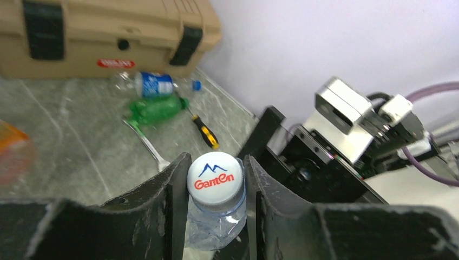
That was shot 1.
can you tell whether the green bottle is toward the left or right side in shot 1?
Left.
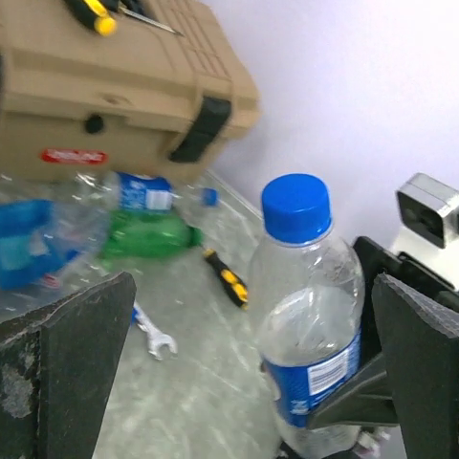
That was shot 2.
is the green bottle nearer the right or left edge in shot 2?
Left.
